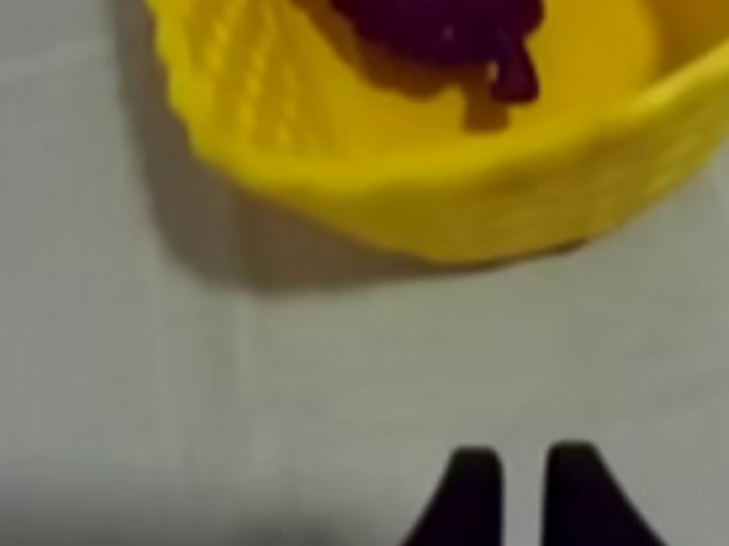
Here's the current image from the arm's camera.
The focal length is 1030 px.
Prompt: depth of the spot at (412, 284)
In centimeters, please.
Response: 34.9 cm

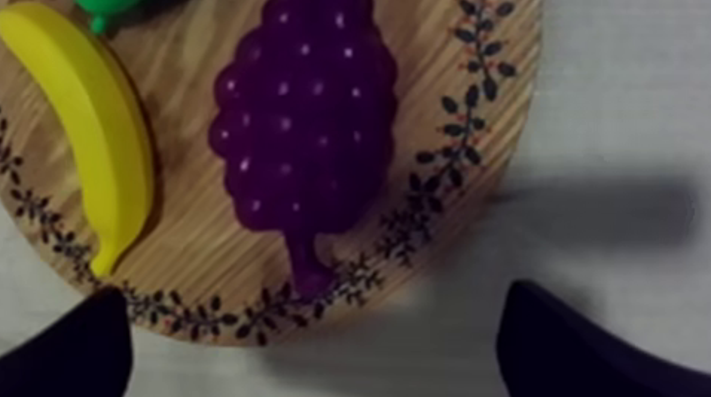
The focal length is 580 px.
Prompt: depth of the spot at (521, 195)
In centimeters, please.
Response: 24.1 cm

